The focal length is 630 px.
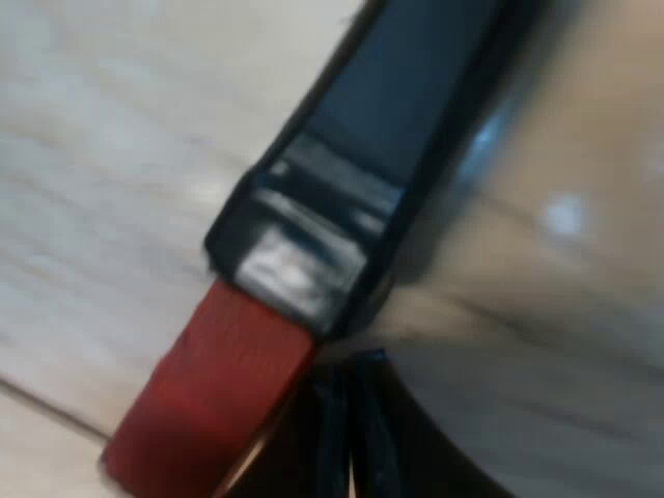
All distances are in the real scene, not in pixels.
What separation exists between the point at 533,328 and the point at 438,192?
28 mm

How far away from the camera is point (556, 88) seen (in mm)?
99

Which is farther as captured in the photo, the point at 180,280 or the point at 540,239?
the point at 180,280

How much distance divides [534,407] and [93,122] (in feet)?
0.32

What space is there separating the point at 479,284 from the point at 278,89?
0.05 meters

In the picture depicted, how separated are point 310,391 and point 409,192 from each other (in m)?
0.03

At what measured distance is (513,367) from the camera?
0.363 feet

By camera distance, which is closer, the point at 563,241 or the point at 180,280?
the point at 563,241

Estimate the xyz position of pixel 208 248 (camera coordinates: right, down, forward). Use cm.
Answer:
(-2.0, -0.2, 9.3)

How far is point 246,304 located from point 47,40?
69mm

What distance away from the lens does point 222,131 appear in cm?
11.6

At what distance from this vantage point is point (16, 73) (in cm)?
12.5

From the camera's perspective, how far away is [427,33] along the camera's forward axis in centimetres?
8.0

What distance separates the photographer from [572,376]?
0.11 meters

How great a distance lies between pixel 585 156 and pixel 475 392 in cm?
4.5

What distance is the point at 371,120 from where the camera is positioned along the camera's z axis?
0.08 metres

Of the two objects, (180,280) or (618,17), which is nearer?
(618,17)

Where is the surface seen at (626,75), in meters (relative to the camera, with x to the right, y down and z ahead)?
(0.042, -0.028, 0.095)

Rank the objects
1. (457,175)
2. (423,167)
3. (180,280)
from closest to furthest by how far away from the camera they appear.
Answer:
1. (423,167)
2. (457,175)
3. (180,280)

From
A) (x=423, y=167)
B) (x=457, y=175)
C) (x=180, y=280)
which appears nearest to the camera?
(x=423, y=167)

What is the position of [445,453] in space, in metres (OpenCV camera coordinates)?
(0.012, 0.023, 0.076)

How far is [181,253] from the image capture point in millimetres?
125

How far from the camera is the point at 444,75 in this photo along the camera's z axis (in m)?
0.08
